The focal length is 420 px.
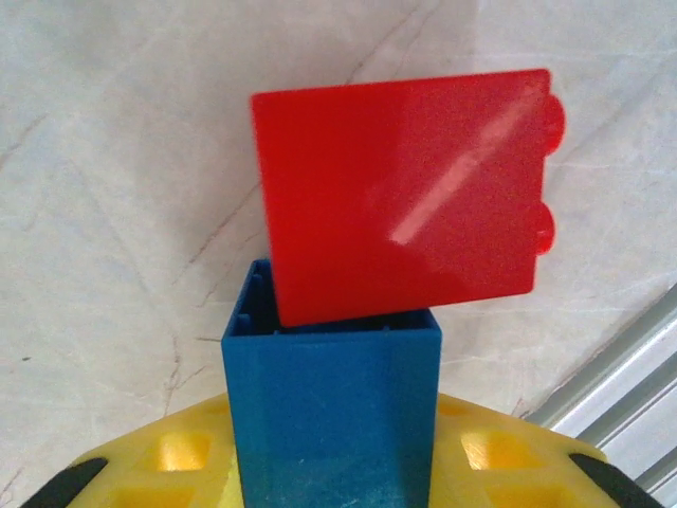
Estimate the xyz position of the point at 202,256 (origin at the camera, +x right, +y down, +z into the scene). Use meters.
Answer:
(-0.027, 0.000, 0.086)

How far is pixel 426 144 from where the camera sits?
0.054m

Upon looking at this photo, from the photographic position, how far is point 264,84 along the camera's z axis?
77 mm

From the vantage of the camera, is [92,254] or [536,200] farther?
[92,254]

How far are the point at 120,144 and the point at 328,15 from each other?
45mm

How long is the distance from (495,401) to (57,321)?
0.106m

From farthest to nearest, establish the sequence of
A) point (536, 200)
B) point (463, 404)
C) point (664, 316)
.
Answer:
point (664, 316), point (463, 404), point (536, 200)

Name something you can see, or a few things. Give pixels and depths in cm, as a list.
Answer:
- blue brick (333, 413): 6.6 cm
- skewed red brick (407, 196): 5.6 cm

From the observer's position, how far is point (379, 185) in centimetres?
5.6

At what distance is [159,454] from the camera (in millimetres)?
66

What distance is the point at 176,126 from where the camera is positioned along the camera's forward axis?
7.7cm

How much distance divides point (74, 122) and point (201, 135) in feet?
0.074

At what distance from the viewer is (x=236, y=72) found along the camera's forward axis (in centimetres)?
7.5

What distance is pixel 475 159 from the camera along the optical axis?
0.182ft

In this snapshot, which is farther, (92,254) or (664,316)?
(664,316)

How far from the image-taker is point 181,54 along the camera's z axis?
7.3 cm

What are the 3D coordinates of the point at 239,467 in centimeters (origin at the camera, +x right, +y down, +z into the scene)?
(-1.4, 3.2, 6.3)

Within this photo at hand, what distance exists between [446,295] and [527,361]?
58mm
